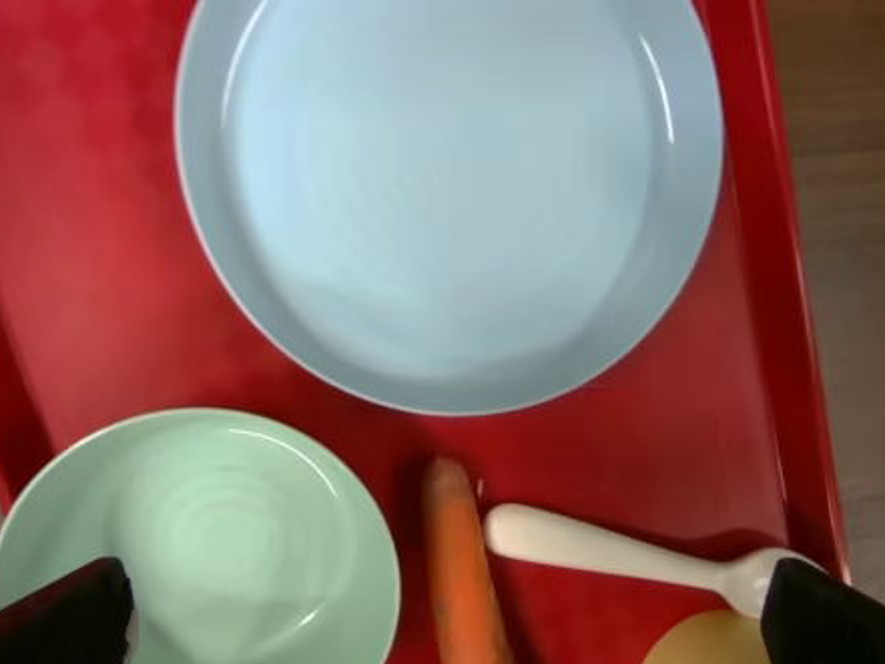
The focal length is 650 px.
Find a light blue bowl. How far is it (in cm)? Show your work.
Location: (450, 151)
Edge pixels: (191, 207), (713, 207)
Size in the image = 713 - 191 = 522 px
Physical size ~ 18.1 cm
Depth = focal length * physical size / size in the image = 650 * 18.1 / 522 = 22.5 cm
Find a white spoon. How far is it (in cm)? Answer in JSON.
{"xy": [530, 534], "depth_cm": 25.0}
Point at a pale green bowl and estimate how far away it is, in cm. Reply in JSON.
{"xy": [197, 492], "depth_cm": 23.5}
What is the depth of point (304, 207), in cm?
22.8
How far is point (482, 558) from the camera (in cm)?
24.0
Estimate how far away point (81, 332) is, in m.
0.22
